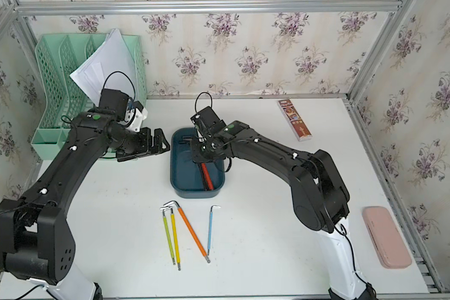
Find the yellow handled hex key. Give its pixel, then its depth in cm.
(174, 230), 88.8 cm
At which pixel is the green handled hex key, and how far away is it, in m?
(162, 210), 0.928 m
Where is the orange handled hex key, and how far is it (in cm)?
(182, 212), 92.2 cm
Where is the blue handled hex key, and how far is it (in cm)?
(210, 213), 92.5 cm
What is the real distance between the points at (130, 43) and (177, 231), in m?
0.630
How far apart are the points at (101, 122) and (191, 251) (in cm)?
46.6
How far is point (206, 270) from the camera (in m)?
0.825
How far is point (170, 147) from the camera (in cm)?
81.6
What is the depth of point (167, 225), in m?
0.900
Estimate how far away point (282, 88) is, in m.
1.267
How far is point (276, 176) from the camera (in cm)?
63.9
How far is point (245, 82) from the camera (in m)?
1.233
